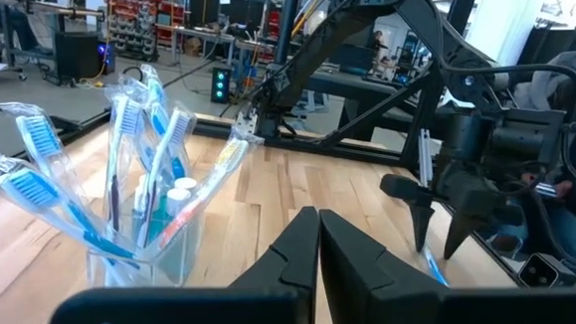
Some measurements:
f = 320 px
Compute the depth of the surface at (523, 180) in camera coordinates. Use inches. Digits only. 14.6
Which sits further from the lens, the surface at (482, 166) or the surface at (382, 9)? surface at (382, 9)
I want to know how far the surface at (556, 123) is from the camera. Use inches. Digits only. 13.9
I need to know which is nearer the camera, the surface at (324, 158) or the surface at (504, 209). surface at (504, 209)
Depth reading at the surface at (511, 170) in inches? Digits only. 14.9
